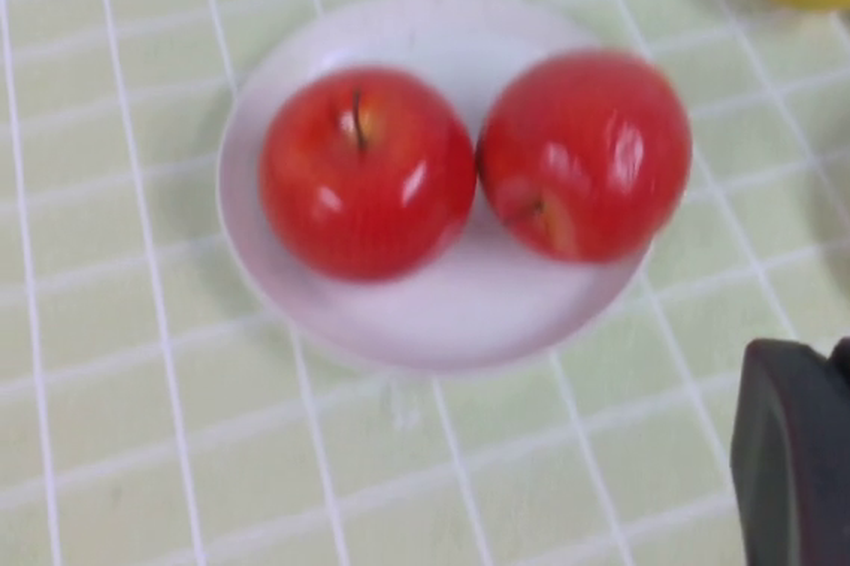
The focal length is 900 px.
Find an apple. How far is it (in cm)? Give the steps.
Location: (366, 162)
Endpoints: (259, 173), (475, 173)
Span in the image = 475 − 259 = 216 px
Physical span ≈ 7.7 cm
Distance = focal length × physical span ÷ span in the image = 900 × 7.7 ÷ 216 = 32.1 cm
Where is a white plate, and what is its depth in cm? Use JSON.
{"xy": [493, 303], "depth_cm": 36.0}
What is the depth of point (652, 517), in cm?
32.2
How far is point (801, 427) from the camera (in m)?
0.088
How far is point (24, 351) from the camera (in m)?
0.351
